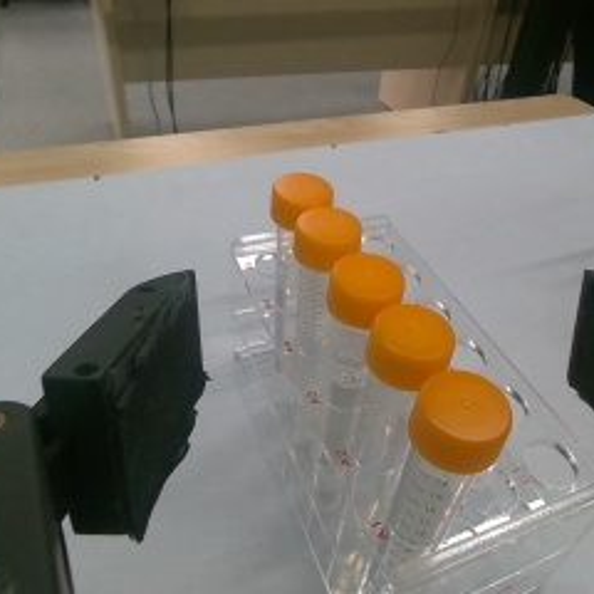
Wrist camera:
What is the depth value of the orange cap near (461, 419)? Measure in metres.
0.113
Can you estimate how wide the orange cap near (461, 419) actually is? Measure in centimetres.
1.9
